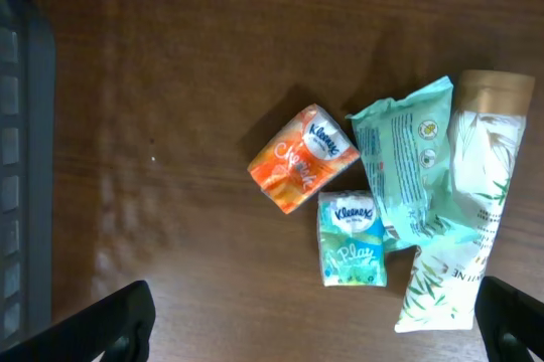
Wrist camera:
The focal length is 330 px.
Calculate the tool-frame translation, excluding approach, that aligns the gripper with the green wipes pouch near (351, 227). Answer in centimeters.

To center the green wipes pouch near (351, 227) on the tool axis, the gripper moves 2.6 cm right and 7.1 cm down.

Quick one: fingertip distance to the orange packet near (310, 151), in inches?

It measures 6.5 in.

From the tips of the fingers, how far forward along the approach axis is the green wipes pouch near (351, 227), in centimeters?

14.1 cm.

